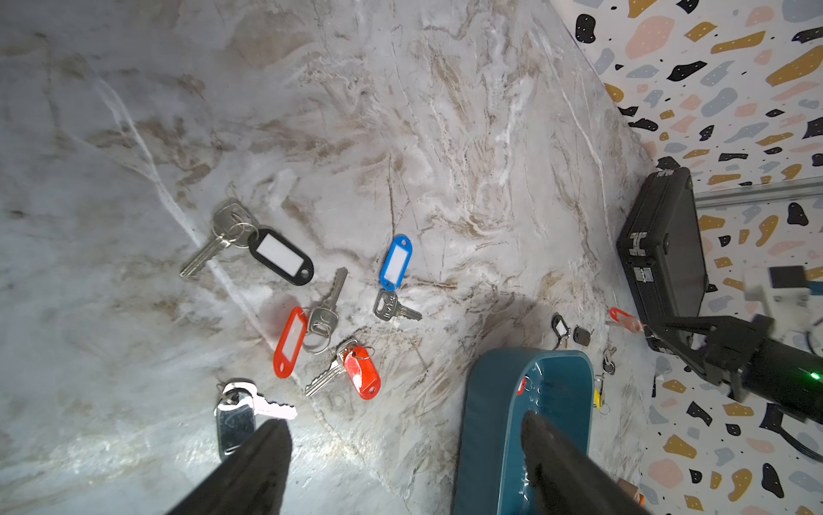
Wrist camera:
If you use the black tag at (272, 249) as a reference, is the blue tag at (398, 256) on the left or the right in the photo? right
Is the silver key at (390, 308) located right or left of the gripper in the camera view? left
